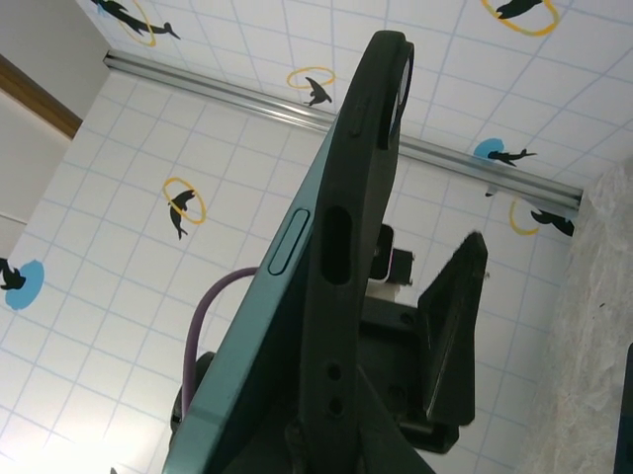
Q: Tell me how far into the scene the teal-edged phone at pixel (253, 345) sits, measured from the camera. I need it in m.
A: Around 0.076 meters
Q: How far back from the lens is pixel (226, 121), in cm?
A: Around 77.6 centimeters
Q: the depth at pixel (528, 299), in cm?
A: Around 66.1 centimeters
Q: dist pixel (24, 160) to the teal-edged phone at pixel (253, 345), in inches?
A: Around 83.2 inches
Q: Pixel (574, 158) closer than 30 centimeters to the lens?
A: No
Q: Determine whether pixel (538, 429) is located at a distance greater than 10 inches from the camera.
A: Yes
